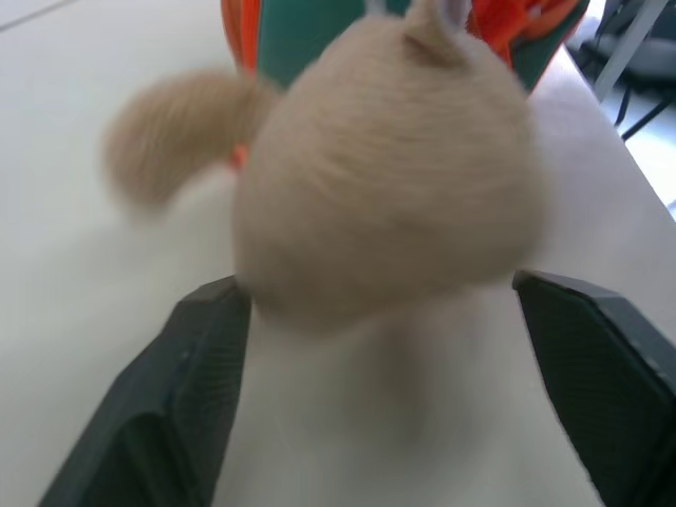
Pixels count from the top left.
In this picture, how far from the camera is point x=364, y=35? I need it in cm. 8.1 centimeters
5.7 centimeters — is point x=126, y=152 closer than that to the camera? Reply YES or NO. NO
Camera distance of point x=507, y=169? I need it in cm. 7.7 centimeters
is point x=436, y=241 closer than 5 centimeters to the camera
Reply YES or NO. NO
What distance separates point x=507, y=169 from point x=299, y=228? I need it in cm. 4.0 centimeters
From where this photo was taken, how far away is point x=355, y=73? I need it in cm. 7.7 centimeters
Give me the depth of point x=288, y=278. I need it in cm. 7.8 centimeters
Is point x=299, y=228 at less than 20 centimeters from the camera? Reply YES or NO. YES
